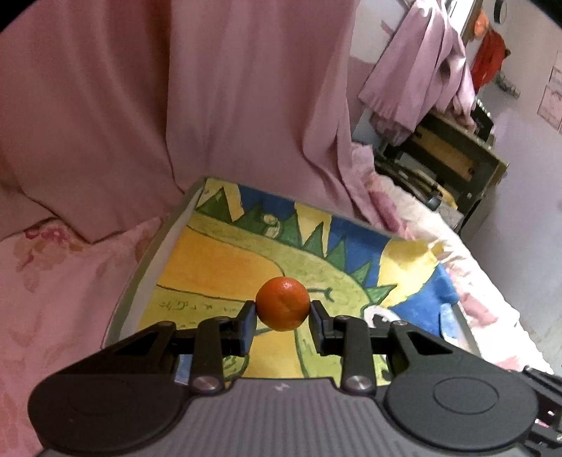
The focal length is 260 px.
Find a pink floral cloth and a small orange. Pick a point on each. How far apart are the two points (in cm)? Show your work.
Pink floral cloth: pixel (63, 284), depth ≈ 14.9 cm
Small orange: pixel (281, 300), depth ≈ 14.0 cm
Offset in the image plane ≈ 17.3 cm
Depth offset = 14.9 − 14.0 = 0.9 cm
Straight-line distance = √(offset in the image plane² + depth offset²) = √(17.3² + 0.9²) = 17.3 cm
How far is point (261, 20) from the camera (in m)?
0.267
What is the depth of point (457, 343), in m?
0.250
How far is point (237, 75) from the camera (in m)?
0.310
